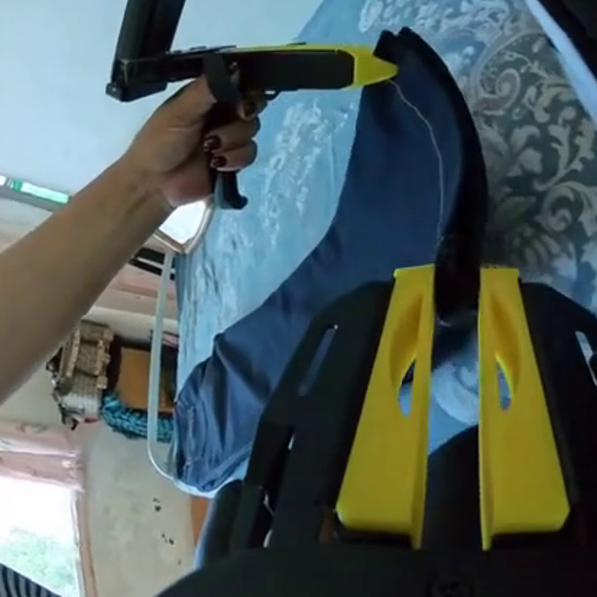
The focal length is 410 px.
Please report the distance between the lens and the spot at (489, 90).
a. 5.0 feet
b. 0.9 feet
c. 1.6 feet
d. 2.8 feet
c
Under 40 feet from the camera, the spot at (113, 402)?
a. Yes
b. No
a
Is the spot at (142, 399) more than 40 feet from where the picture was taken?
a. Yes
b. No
b
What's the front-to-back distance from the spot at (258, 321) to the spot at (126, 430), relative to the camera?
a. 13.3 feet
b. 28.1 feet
a
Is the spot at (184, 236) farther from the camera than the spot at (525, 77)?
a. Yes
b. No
a
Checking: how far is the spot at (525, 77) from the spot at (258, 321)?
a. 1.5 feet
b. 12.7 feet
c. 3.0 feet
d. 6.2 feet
c
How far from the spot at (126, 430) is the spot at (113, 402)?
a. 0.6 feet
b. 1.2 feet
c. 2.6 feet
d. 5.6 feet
c
